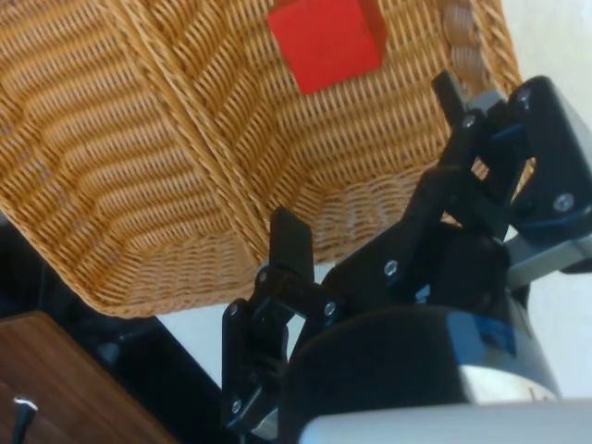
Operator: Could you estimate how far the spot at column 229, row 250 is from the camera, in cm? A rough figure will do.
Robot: 49 cm
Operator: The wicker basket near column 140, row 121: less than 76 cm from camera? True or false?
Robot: True
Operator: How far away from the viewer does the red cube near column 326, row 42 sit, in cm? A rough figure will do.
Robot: 31 cm
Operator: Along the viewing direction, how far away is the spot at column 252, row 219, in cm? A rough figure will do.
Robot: 41 cm
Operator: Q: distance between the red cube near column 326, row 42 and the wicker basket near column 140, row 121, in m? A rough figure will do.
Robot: 0.19 m
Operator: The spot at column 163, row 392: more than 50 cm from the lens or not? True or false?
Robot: True
